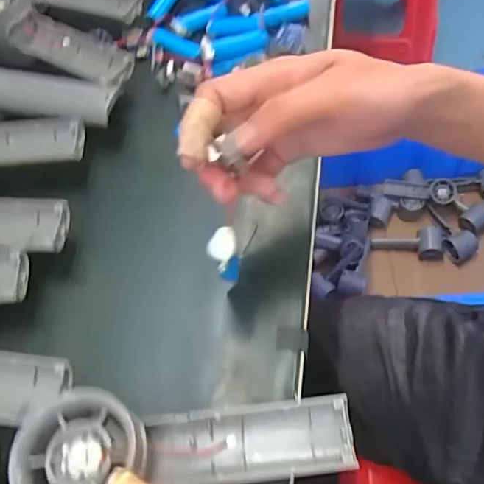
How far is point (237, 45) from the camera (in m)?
0.411
